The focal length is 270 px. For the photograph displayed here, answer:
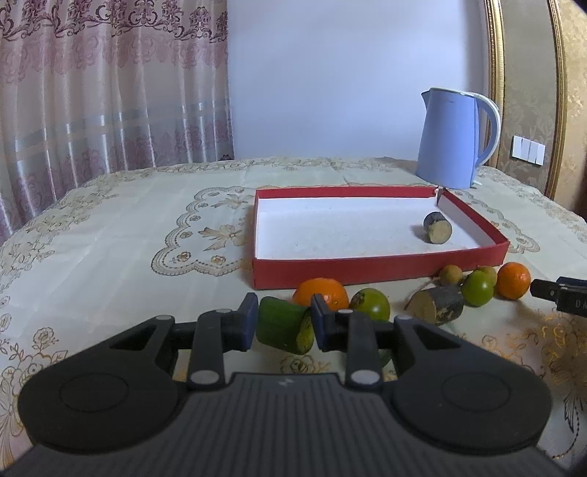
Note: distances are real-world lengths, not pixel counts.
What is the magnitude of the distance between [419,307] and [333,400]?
0.607 feet

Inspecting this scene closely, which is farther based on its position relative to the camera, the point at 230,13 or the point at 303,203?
the point at 230,13

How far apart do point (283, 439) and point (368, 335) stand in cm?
4.9

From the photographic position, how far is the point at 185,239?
1.111 ft

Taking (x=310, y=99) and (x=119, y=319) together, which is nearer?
(x=119, y=319)

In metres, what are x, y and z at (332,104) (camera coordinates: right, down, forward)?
(0.212, -0.582, 1.133)

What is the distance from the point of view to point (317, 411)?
0.049 m

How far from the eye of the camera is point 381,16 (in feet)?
2.790

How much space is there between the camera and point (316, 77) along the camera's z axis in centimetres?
109.7

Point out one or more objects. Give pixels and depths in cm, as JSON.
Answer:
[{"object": "red tray", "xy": [367, 273], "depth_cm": 24.8}]

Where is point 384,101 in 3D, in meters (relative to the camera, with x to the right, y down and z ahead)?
(0.429, -0.572, 1.045)

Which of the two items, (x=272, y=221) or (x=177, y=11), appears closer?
(x=272, y=221)

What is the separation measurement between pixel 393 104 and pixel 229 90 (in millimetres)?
809

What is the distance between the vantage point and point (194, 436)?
4.0cm

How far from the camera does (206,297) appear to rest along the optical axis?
9.55 inches

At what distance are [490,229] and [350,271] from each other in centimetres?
23.1

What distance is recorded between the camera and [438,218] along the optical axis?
31.6cm

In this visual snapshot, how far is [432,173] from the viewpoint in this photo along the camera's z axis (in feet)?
1.830
